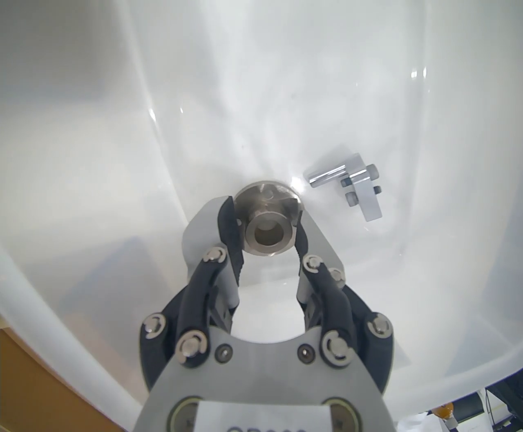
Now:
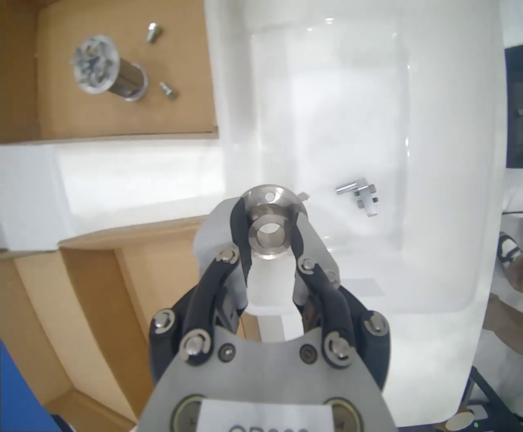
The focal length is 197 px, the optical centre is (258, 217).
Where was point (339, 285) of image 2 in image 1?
on the gripper
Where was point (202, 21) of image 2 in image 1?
out of view
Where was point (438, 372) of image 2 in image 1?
[425, 356]
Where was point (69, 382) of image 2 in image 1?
out of view
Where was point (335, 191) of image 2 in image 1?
[308, 181]
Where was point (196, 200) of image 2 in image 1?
[68, 226]
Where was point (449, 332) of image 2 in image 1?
[440, 321]
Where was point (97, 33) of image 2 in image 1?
out of view
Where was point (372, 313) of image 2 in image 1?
on the gripper
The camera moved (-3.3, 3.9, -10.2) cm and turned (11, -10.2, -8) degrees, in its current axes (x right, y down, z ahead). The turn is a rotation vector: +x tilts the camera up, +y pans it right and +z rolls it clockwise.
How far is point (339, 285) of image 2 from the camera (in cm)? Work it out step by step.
In image 1: it moves with the camera, so can't triangulate
Estimated depth ≈ 8.6 cm
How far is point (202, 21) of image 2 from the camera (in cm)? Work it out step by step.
In image 1: out of view, so can't triangulate
Estimated depth ≈ 20.7 cm
